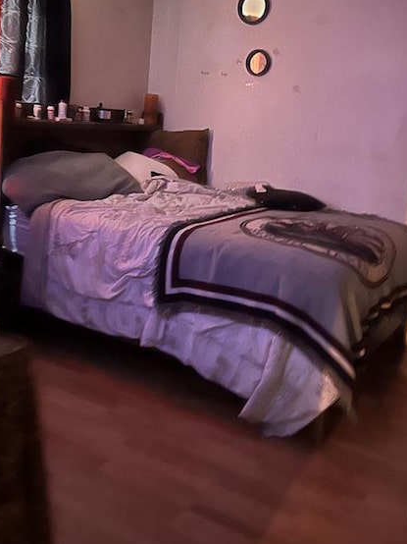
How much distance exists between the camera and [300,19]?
3.86 meters

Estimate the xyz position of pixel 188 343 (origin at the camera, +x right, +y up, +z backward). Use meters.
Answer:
(-0.07, -0.31, -2.78)

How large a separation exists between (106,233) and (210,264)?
0.57 m

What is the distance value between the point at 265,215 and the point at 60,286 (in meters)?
1.15

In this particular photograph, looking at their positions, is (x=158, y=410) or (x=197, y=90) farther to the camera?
(x=197, y=90)

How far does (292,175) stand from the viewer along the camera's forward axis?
4.06 metres

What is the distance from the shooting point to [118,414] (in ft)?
8.66

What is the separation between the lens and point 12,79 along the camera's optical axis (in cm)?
320

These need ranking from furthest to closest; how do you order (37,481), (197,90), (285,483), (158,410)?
(197,90), (158,410), (285,483), (37,481)

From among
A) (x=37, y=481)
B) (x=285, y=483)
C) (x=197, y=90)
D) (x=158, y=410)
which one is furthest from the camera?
(x=197, y=90)

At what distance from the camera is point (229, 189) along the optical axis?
3996mm

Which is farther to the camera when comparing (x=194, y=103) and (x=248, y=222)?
(x=194, y=103)

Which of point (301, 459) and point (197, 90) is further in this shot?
point (197, 90)

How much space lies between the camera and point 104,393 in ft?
9.24

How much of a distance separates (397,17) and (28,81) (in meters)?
2.20

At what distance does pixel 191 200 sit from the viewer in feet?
11.6

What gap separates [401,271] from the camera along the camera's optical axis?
328 cm

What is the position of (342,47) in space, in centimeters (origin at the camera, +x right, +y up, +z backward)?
(86, 138, -375)

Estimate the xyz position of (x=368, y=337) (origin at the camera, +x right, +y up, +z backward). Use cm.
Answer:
(73, -29, -278)

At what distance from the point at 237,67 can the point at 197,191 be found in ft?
3.34

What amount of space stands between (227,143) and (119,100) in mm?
832

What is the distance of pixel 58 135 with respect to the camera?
3.80 m

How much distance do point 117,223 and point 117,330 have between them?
514 mm
